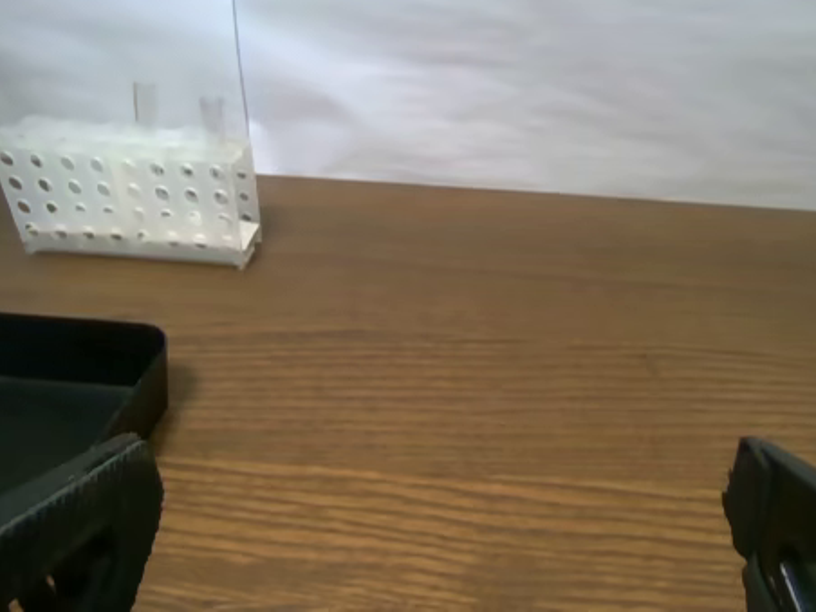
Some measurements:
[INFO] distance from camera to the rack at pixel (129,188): 17 in
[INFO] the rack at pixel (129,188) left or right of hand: left
